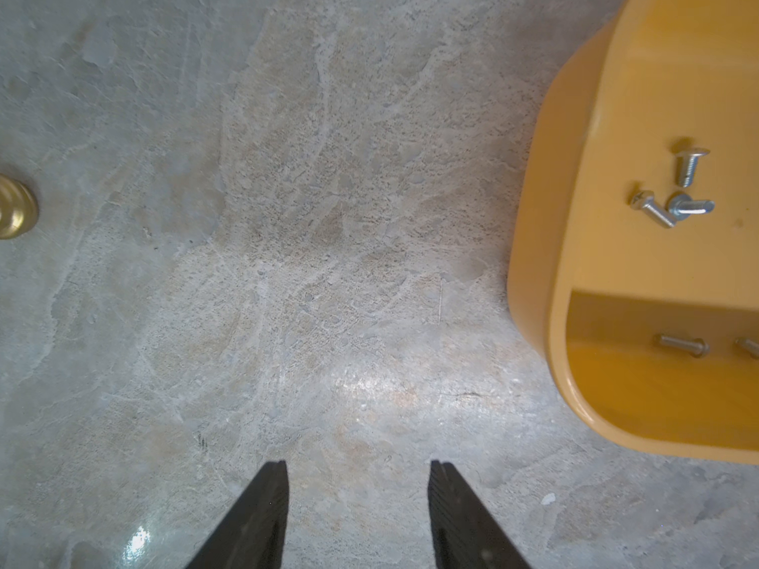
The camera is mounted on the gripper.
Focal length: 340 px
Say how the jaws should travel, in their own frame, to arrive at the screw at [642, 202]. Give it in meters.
Right: 0.133 m, up: 0.048 m and forward: 0.095 m
